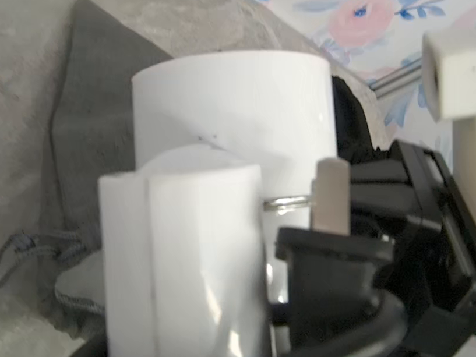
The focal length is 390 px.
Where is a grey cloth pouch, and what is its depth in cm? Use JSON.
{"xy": [114, 45], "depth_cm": 35.8}
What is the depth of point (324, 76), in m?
0.119
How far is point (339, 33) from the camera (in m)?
0.747
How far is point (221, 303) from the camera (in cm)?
6.5
